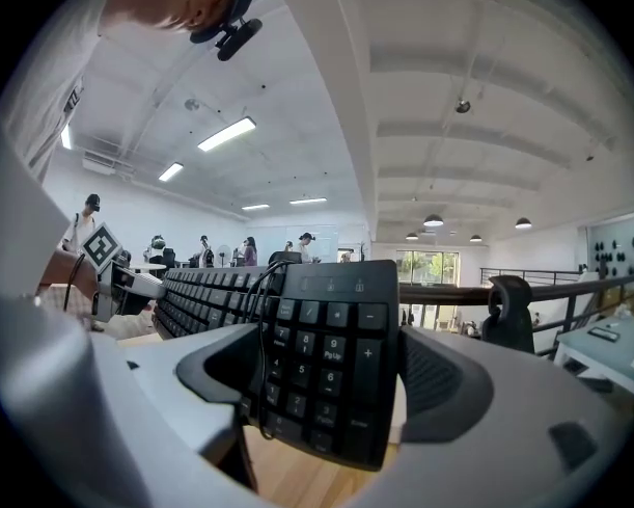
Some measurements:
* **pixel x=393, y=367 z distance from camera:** 0.08 m
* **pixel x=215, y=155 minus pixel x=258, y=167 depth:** -0.73 m
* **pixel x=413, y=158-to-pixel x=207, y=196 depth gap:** 1.83 m
